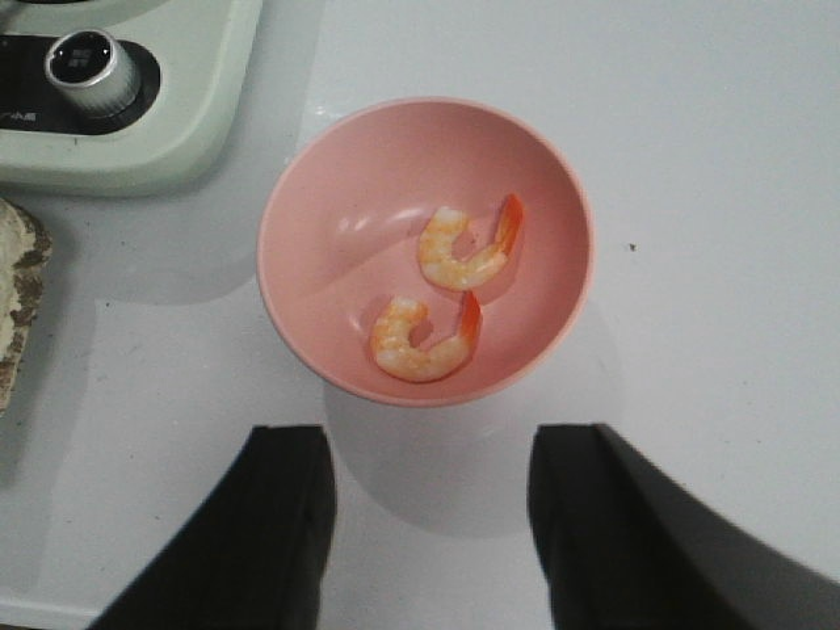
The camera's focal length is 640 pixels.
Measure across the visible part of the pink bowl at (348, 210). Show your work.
True span ≈ 13.2 cm
Edge pixels: (257, 252), (591, 252)
Span in the image = 591 − 257 = 334 px
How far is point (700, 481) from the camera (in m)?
0.279
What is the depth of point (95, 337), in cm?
31.8
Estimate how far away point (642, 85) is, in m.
0.348
